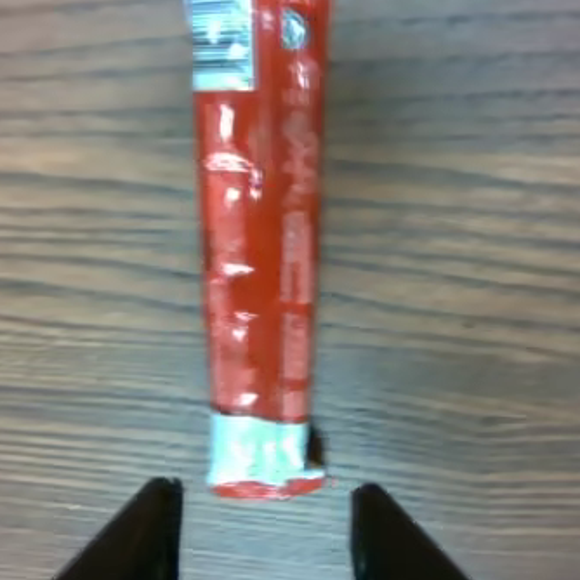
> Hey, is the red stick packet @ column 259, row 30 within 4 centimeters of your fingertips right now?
no
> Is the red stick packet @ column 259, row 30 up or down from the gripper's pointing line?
up
